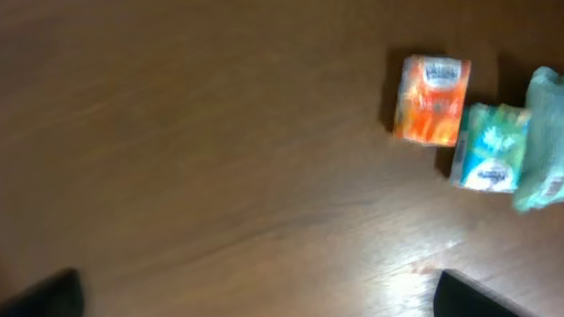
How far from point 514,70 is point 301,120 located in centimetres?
21.6

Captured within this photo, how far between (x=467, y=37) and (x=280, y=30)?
0.18 metres

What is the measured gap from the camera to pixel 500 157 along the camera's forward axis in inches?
13.45

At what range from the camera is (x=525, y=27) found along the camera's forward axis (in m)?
0.36

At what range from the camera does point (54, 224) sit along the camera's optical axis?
0.32 meters

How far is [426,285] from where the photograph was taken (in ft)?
1.24

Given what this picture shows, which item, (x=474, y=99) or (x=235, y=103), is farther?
(x=474, y=99)

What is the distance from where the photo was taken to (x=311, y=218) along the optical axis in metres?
0.35

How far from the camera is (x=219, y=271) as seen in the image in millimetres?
349

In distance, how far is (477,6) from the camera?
356 mm

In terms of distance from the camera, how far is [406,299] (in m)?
0.38

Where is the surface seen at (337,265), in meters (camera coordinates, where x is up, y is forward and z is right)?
(-0.107, 0.364, 0.054)

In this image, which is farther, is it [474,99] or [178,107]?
[474,99]

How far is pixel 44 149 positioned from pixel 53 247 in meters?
0.10

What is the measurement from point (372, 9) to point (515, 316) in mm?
323

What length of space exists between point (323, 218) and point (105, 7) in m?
0.28

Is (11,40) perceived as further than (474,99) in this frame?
No

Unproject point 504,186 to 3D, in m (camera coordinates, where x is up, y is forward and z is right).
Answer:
(-0.026, 0.349, 0.207)

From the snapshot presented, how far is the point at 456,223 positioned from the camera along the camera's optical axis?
375mm

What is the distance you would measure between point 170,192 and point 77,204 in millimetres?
89

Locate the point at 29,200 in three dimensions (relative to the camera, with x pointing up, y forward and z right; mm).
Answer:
(-40, 318, -239)
